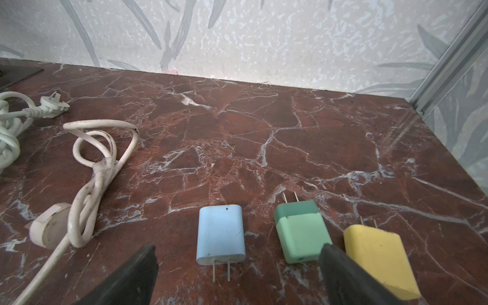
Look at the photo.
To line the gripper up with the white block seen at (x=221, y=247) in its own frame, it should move 15 millimetres left and 43 millimetres down.
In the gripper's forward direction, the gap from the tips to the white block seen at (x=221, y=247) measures 34 millimetres.
